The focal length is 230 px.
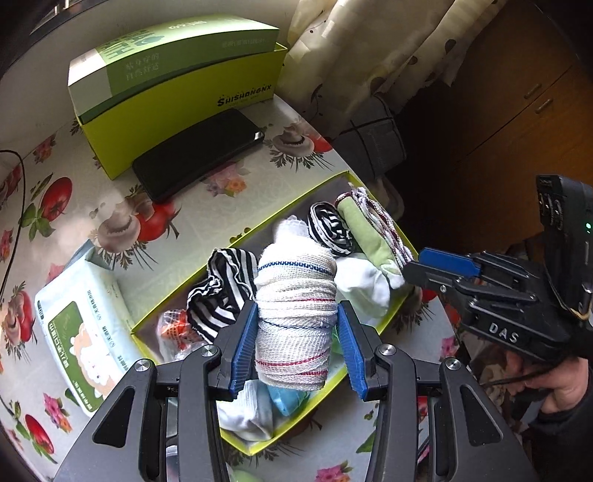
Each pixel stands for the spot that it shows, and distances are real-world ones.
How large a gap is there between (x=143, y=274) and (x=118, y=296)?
0.037m

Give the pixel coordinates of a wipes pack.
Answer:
(82, 330)

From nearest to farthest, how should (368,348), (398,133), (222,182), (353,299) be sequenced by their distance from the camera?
1. (368,348)
2. (353,299)
3. (222,182)
4. (398,133)

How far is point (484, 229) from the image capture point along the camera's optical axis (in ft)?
2.249

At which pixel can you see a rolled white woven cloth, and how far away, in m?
[295, 312], 0.107 m

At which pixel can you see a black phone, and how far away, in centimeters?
[196, 152], 23.5 centimeters

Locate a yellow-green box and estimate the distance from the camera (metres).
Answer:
[178,100], 0.191 metres

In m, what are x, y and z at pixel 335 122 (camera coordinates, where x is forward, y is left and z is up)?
(0.384, -0.078, 0.242)

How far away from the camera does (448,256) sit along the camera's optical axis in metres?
0.168

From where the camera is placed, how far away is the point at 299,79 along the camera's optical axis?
0.292 m

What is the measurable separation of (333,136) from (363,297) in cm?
33.7

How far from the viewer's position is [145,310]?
180 millimetres

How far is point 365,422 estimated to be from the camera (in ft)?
0.666

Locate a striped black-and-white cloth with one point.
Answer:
(222,293)

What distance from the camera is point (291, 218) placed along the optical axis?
0.219 m

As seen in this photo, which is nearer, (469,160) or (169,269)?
(169,269)

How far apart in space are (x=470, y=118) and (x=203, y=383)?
91.6 centimetres

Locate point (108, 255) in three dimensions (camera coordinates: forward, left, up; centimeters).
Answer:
(18.1, 19.7, -0.7)

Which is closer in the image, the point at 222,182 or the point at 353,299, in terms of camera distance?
the point at 353,299

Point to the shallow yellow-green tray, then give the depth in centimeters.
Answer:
[272, 230], 21.6 centimeters

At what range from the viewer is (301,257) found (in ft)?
0.374

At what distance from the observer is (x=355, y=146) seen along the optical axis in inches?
21.13

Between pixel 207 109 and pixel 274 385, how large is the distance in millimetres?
302
